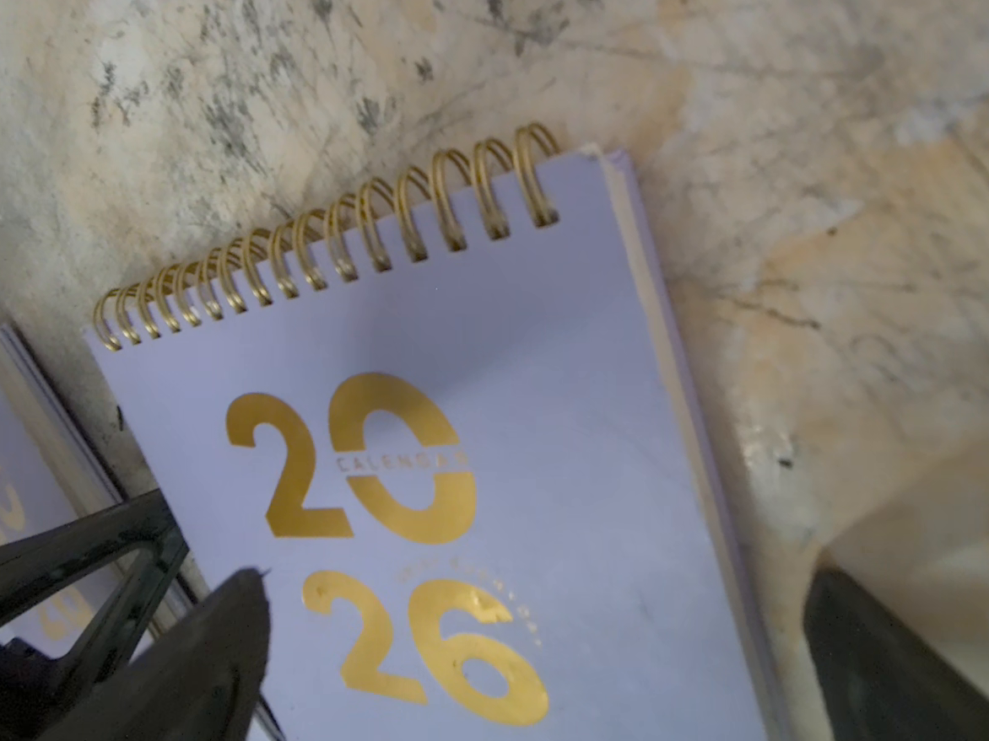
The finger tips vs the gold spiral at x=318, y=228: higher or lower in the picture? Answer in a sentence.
The finger tips are lower in the picture.
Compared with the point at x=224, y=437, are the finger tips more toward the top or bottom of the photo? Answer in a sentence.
The finger tips are closer to the bottom edge than the point at x=224, y=437.
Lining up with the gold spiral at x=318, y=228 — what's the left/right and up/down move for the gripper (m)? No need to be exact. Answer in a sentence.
The horizontal and vertical correction to target the gold spiral at x=318, y=228 is 0.05m to the left and 0.05m up.
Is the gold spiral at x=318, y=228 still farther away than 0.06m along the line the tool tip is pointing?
no
